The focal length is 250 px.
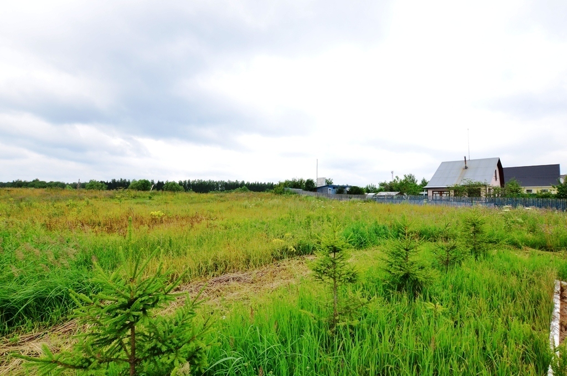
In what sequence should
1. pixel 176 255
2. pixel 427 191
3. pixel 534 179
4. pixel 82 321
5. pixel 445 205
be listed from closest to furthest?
1. pixel 82 321
2. pixel 176 255
3. pixel 445 205
4. pixel 427 191
5. pixel 534 179

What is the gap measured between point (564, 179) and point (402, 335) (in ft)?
107

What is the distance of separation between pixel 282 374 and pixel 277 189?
3711cm

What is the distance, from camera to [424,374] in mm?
1796

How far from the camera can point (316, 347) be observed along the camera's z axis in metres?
2.01

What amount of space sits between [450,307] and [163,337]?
289cm

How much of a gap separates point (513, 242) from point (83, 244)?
31.9 ft

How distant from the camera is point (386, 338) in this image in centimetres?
210

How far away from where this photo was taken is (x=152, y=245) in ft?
17.5

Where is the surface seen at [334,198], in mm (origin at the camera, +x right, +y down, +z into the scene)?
(6618, 1324, 32312)

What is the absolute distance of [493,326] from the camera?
7.76 feet

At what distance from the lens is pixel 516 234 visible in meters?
6.76

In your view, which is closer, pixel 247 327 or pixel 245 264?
pixel 247 327

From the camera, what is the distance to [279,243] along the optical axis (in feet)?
18.6

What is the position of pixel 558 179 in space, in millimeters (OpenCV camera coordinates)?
(26727, -781, 24312)

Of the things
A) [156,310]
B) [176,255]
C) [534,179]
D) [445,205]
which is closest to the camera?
[156,310]

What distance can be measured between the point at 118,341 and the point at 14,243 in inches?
199

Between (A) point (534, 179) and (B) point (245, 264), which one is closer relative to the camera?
(B) point (245, 264)

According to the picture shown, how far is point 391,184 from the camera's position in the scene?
200ft

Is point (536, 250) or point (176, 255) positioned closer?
point (176, 255)

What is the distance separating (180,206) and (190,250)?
963 cm

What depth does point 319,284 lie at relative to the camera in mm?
3395

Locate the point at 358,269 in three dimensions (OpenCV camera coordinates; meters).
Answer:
(0.75, 0.81, 2.48)
